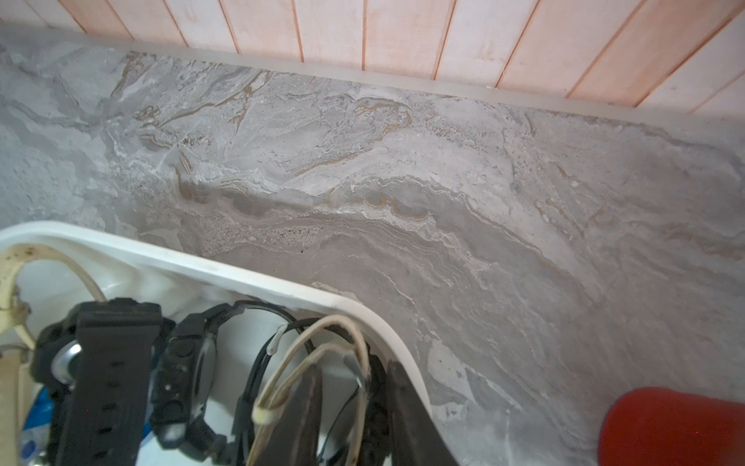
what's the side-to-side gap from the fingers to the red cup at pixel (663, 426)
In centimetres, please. right: 15.8 centimetres
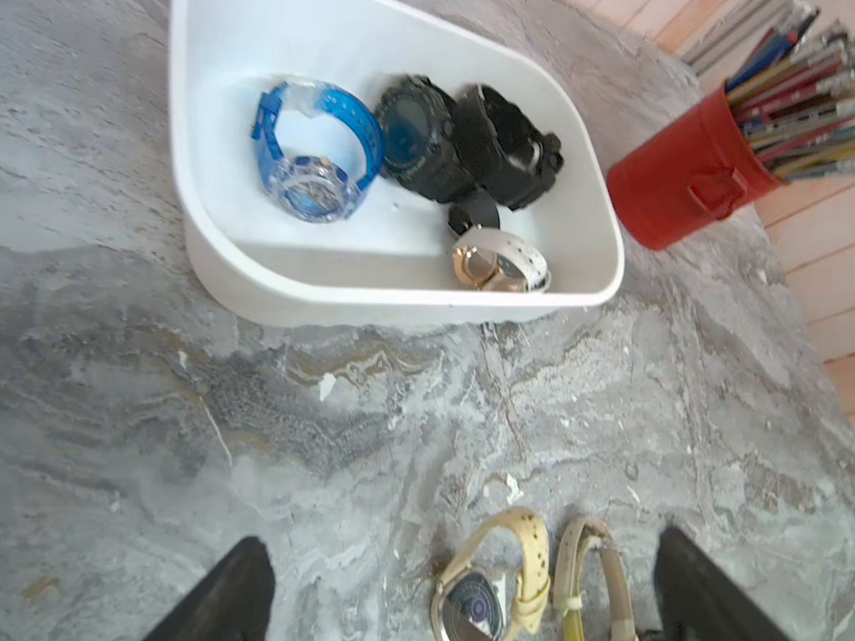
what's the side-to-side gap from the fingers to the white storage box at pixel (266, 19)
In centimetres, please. left: 9.7 centimetres
